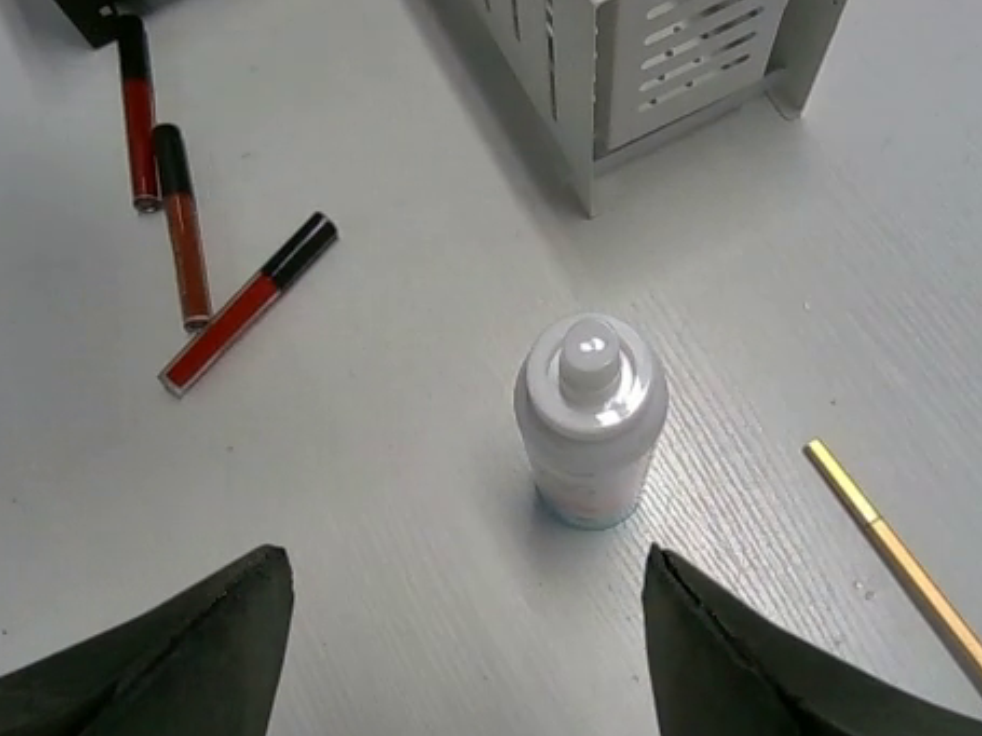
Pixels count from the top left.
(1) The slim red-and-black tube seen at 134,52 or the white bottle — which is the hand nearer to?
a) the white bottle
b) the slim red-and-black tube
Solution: a)
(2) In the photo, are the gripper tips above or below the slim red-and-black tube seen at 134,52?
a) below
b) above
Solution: a)
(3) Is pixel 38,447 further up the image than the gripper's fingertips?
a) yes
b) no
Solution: a)
